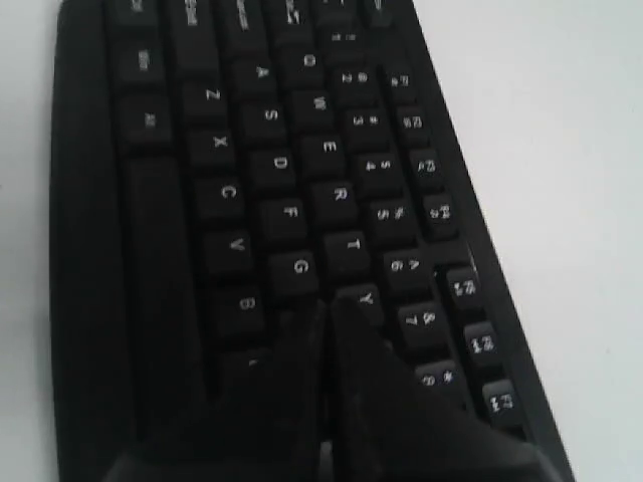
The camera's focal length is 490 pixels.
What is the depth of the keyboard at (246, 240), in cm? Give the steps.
Real size ≈ 14.3 cm
Edge pixels: (50, 241), (489, 240)
Apparent size = √((489 − 50)² + (241 − 240)²) = 439 px
Depth = focal length × real size / apparent size = 490 × 14.3 / 439 = 16.0 cm
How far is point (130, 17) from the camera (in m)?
0.174
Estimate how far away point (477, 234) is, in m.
0.177
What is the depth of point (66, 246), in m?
0.146
